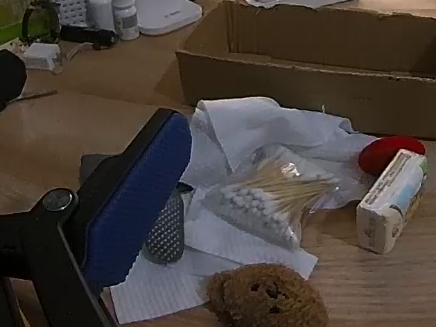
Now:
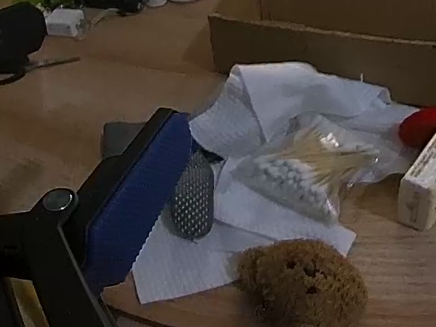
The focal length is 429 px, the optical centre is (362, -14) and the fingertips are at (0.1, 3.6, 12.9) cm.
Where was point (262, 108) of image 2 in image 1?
[227, 141]
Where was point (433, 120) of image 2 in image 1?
[391, 148]
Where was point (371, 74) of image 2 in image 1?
[332, 105]
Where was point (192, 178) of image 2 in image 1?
[166, 206]
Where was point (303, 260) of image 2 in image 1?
[266, 282]
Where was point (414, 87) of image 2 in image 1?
[373, 116]
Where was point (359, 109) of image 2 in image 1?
[322, 138]
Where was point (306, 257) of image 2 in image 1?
[269, 279]
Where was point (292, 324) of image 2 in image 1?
out of view
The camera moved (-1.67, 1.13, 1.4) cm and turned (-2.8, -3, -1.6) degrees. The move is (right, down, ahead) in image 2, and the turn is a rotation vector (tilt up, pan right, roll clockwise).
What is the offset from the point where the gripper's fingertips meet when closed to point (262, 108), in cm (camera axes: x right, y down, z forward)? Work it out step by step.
In image 1: (227, 141)
Lens distortion: too large to triangulate
Depth ~ 28.5 cm
Right of the camera ~ -7.0 cm
Down from the camera ~ 8.5 cm
From the fingertips = (right, down, depth) - fingertips = (-7.0, 8.5, 28.5) - (0.1, 3.6, 12.9) = (-7.1, 4.9, 15.6) cm
Would closing now pinch that exact spot? no
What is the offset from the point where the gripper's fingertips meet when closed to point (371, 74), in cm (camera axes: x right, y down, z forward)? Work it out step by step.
In image 1: (332, 105)
Lens distortion: too large to triangulate
Depth ~ 35.1 cm
Right of the camera = (x - centre x) * depth / focal length = (371 - 362) * 35.1 / 429 = 0.7 cm
Down from the camera = (y - centre y) * depth / focal length = (74 - (-14)) * 35.1 / 429 = 7.2 cm
From the fingertips = (right, down, depth) - fingertips = (0.7, 7.2, 35.1) - (0.1, 3.6, 12.9) = (0.6, 3.6, 22.2) cm
Would closing now pinch that exact spot? no
